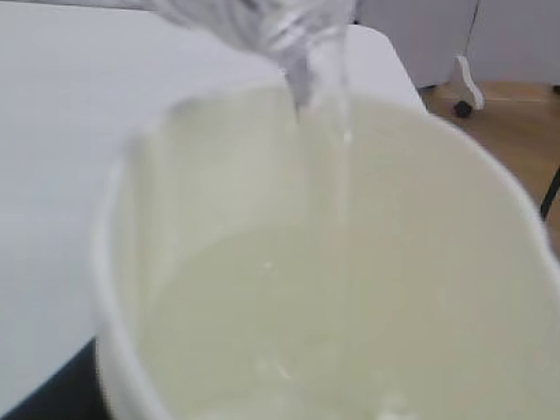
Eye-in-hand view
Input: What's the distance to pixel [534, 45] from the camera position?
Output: 2.193 m
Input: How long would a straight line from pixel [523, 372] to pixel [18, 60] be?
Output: 0.420 m
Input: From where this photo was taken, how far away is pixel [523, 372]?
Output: 0.094 m
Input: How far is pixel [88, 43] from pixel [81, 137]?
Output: 0.133 m
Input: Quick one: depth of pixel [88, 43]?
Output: 0.475 m
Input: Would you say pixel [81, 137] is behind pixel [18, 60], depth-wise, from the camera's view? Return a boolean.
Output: false
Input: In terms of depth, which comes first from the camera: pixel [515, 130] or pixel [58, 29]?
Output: pixel [58, 29]
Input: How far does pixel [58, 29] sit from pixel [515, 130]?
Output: 1.824 m
